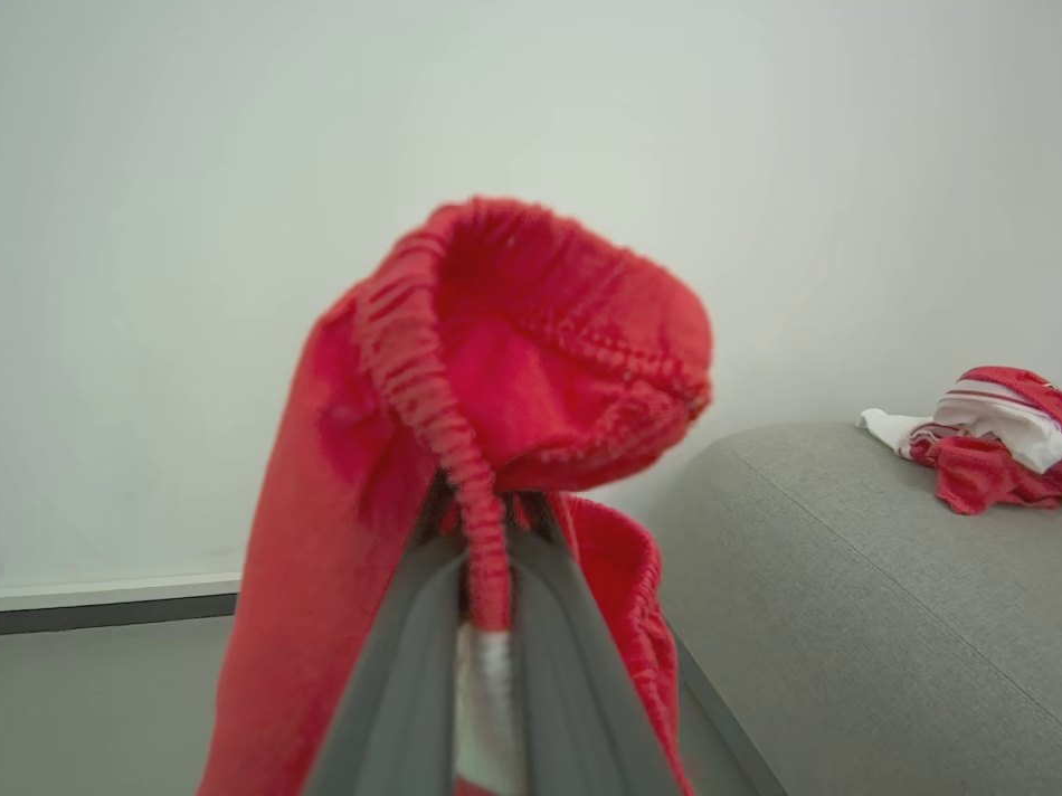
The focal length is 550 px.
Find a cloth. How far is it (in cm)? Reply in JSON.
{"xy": [1013, 442], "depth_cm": 45.8}
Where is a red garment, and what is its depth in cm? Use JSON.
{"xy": [546, 384], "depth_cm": 9.2}
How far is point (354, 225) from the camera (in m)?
0.56
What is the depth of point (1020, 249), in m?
0.79
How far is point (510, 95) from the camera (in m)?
0.54
